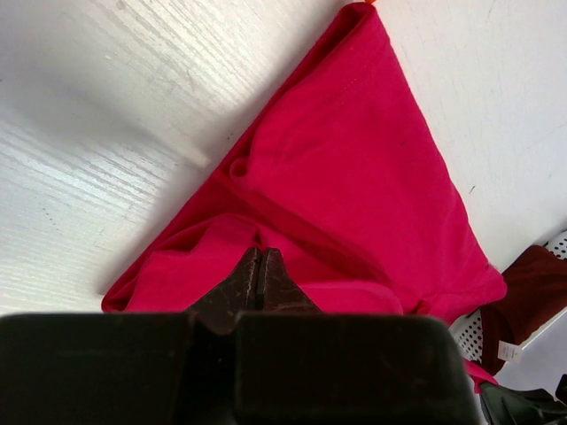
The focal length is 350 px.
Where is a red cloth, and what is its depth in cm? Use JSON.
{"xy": [335, 181], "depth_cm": 21.5}
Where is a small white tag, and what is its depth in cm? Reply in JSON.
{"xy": [508, 351], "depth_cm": 59.0}
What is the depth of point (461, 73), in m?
0.221
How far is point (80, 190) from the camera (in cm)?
14.4
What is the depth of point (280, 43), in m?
0.149
